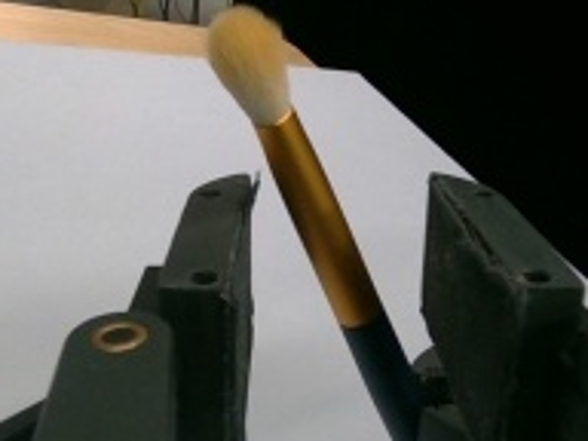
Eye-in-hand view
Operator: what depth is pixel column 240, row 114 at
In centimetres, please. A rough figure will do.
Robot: 45 cm
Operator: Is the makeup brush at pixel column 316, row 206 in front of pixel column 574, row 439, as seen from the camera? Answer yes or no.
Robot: no
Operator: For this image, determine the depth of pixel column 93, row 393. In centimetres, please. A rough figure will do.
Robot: 6 cm
